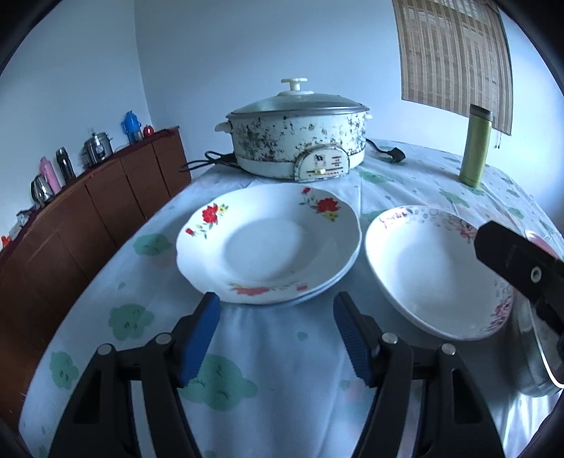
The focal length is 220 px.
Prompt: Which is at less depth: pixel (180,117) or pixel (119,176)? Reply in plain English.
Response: Pixel (119,176), it seems.

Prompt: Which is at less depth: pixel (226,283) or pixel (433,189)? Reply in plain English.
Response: Pixel (226,283), it seems.

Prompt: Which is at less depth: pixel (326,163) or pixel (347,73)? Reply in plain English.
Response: Pixel (326,163), it seems.

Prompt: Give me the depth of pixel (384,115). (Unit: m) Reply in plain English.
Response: Somewhere near 1.32 metres.

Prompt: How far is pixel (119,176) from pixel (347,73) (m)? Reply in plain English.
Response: ~2.01 metres

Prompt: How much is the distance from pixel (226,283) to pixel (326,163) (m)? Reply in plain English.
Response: ~0.25 metres

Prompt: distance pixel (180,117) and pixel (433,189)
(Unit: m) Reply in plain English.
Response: Straight line: 2.36 metres.

